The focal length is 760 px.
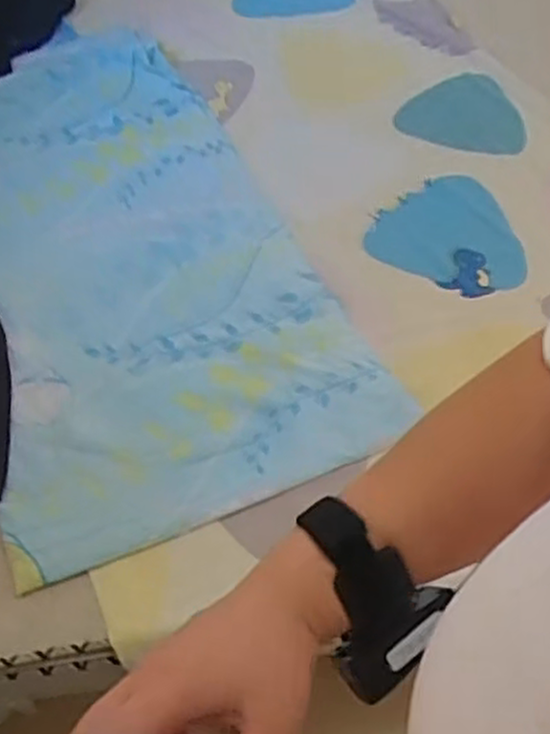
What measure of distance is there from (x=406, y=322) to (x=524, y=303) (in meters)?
0.197

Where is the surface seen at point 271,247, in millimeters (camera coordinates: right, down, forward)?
(-6, -184, 1211)

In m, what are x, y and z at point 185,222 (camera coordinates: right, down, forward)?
(-0.144, -0.229, 1.247)

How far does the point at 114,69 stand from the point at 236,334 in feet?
2.174

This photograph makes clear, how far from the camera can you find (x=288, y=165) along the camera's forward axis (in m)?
1.403

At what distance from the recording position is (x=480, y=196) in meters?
1.333

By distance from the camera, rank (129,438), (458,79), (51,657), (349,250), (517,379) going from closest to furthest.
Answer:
(517,379)
(51,657)
(129,438)
(349,250)
(458,79)

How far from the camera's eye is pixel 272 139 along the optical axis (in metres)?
1.393

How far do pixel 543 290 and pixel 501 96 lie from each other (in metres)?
0.435

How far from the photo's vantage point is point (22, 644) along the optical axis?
2.716 ft

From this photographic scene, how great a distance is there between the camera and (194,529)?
0.921 m

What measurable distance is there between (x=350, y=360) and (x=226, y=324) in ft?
0.626

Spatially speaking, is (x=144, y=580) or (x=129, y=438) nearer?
(x=144, y=580)

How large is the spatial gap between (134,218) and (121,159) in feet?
0.509

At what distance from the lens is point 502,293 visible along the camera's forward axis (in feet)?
3.935

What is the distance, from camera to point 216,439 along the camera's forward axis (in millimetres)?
1002

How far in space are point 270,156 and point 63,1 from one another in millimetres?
521

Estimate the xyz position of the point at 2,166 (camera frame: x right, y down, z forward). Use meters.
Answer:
(-0.457, -0.332, 1.310)

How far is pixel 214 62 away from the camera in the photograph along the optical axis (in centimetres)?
155.4

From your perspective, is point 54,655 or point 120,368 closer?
point 54,655

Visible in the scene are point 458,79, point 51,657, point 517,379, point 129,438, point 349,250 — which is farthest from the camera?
point 458,79

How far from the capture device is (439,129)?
1436 millimetres

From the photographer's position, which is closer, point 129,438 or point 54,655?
point 54,655
